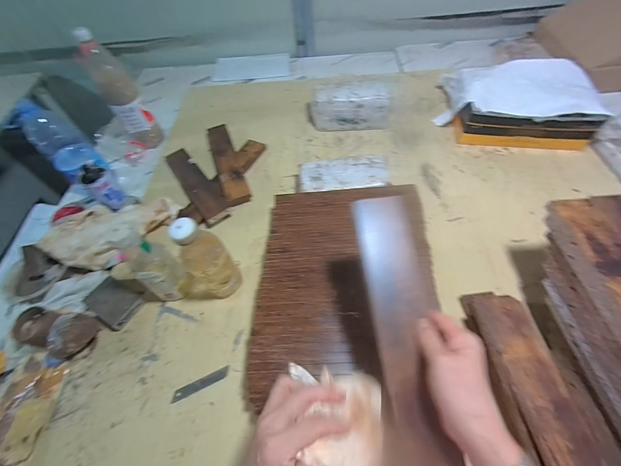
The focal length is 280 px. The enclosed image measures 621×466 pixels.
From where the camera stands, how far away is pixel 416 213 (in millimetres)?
561

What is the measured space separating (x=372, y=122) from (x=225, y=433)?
0.798 m

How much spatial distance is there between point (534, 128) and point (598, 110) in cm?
12.3

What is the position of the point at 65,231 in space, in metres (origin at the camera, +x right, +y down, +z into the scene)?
(-0.506, -0.004, 0.589)

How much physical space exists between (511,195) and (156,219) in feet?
2.676

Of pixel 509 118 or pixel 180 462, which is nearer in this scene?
pixel 180 462

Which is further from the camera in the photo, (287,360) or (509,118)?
(509,118)

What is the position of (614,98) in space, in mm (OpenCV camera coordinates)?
(960, -425, 898)

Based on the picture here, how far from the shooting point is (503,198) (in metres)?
0.664

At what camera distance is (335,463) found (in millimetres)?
268

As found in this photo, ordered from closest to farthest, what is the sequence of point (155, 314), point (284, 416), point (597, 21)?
1. point (284, 416)
2. point (155, 314)
3. point (597, 21)

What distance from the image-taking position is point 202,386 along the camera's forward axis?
48.3 cm

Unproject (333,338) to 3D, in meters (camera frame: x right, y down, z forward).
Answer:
(0.036, 0.168, 0.454)

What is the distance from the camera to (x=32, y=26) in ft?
3.172

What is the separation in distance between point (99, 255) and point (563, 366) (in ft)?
2.872

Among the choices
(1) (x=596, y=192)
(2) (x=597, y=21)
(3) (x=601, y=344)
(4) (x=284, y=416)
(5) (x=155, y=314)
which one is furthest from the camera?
(2) (x=597, y=21)

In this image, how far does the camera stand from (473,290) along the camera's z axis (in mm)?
539

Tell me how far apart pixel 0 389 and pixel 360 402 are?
2.121 ft

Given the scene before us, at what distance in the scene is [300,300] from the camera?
1.618 feet

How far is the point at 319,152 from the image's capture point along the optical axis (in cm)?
79.9

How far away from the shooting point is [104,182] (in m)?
0.656

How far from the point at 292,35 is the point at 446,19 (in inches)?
23.68

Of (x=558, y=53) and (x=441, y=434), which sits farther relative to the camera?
(x=558, y=53)
